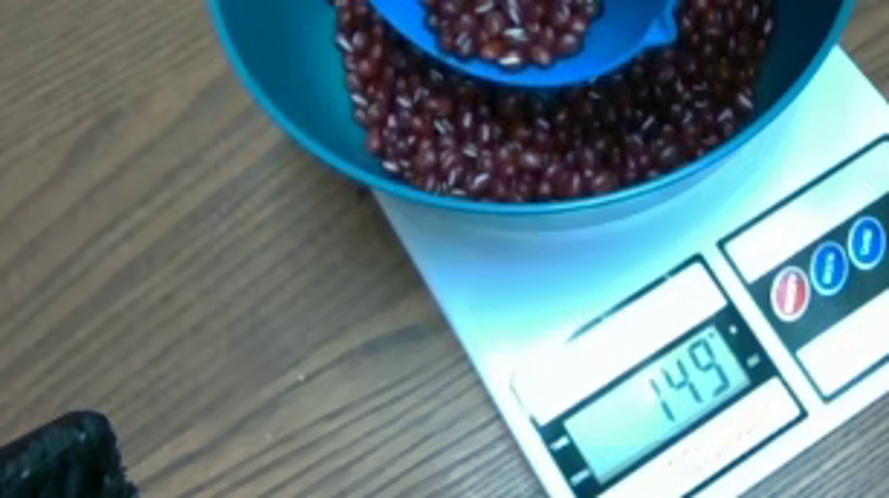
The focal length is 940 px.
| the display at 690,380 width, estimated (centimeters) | 2.1 |
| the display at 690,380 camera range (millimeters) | 272 |
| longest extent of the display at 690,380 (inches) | 2.0 |
